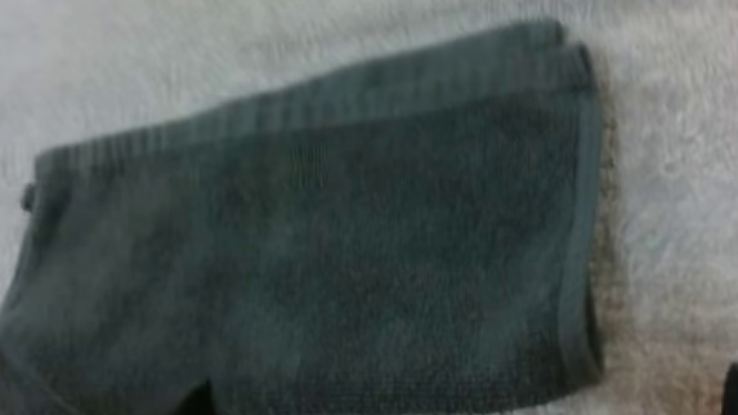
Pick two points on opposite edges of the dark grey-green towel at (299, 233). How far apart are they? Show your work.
True size ≈ 14.4 cm
Edges: (296, 86), (303, 414)
Size in pixels = √((303 - 296)² + (414 - 86)²) = 328 px
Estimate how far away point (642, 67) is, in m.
0.283
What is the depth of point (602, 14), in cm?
29.5
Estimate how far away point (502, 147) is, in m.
0.287
